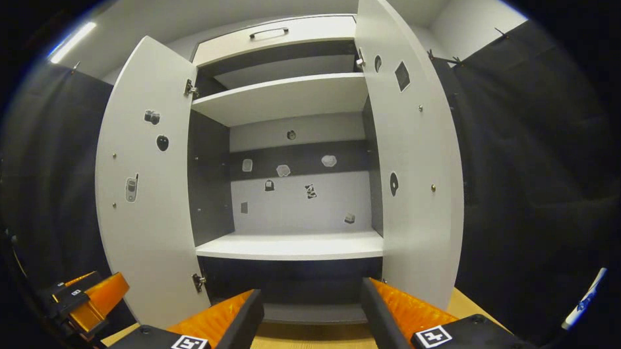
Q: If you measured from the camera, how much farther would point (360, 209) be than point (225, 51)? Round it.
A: approximately 11 inches
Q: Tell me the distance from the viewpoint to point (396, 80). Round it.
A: approximately 11 inches
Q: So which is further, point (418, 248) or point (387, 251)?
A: point (387, 251)
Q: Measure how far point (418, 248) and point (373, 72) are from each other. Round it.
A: approximately 15 inches
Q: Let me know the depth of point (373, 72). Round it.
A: approximately 15 inches
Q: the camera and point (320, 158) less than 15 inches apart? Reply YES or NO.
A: NO
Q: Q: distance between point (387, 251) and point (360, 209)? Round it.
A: approximately 15 inches
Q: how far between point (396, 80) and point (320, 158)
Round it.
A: approximately 21 inches
